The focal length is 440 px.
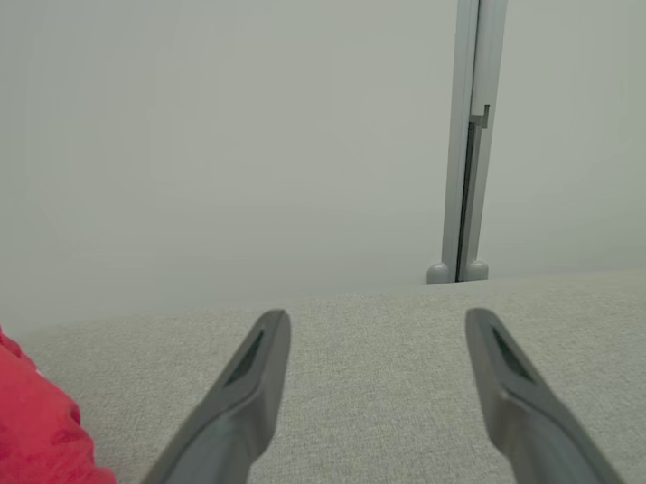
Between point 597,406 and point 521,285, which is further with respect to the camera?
point 521,285

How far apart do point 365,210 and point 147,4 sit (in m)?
0.396

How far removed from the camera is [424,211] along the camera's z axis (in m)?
0.737

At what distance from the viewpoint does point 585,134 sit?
0.693 m

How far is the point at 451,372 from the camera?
11.64 inches

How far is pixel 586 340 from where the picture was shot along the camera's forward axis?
0.315m

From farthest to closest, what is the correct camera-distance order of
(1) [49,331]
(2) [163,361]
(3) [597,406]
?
(1) [49,331] → (2) [163,361] → (3) [597,406]

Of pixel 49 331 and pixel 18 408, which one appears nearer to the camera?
pixel 18 408

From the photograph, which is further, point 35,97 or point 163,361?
point 35,97

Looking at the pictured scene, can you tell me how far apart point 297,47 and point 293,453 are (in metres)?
0.554

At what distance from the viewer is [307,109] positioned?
0.673 meters

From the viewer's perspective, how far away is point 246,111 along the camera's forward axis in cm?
67.2

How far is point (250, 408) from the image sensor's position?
80mm

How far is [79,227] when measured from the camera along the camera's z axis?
72.1 centimetres

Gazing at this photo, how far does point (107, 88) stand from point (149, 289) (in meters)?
0.303

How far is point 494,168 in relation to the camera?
715 mm

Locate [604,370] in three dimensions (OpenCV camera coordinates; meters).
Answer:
(0.198, 0.090, 0.279)

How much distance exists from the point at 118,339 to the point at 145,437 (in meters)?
0.144

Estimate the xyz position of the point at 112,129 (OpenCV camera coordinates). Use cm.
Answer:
(-28.6, -15.3, 67.2)

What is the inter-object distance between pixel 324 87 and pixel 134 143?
28.0cm

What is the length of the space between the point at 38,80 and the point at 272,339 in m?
0.694

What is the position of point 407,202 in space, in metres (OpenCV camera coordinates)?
(0.142, -0.065, 0.730)

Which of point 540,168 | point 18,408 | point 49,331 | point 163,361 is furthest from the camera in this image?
point 540,168
